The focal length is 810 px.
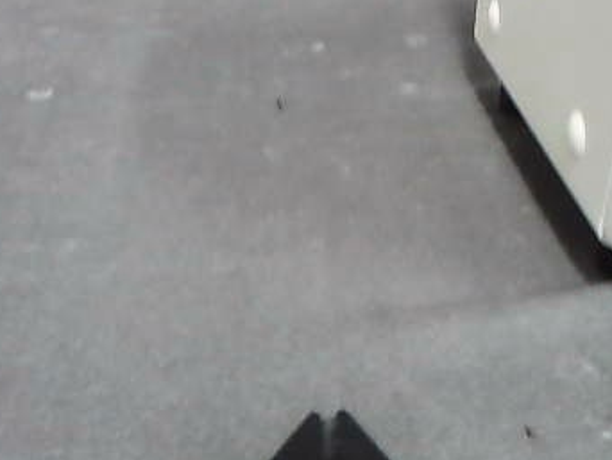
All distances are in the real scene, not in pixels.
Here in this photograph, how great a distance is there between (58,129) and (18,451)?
22.9 centimetres

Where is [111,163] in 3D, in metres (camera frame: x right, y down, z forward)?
(-0.099, -0.034, 0.420)

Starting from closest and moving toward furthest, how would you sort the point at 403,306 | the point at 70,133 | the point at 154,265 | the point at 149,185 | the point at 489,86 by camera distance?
1. the point at 403,306
2. the point at 154,265
3. the point at 149,185
4. the point at 70,133
5. the point at 489,86

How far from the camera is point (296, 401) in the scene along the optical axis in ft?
0.92

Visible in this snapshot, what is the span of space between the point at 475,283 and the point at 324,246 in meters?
0.07

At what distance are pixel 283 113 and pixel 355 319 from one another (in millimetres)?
181

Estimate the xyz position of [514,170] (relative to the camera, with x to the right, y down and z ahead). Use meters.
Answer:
(0.103, -0.029, 0.399)

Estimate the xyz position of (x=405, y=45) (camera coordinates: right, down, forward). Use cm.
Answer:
(6.5, -12.1, 53.4)

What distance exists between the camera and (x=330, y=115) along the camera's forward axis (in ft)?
1.50

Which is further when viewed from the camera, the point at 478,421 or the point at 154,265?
the point at 154,265

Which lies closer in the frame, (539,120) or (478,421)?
(478,421)

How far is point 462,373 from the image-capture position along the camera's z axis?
28.8 cm

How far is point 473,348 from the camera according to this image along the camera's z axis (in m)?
0.30

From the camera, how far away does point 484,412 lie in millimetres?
272

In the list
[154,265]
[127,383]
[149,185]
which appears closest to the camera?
[127,383]

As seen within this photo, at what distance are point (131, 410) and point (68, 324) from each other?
2.18 inches

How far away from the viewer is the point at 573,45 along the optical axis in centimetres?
31.3

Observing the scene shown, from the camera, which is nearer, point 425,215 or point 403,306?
point 403,306

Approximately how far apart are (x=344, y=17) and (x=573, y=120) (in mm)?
294

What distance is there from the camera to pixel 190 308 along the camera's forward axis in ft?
1.06

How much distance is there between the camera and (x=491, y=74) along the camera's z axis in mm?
495

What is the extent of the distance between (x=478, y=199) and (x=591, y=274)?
0.227 ft

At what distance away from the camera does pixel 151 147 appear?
0.43 metres
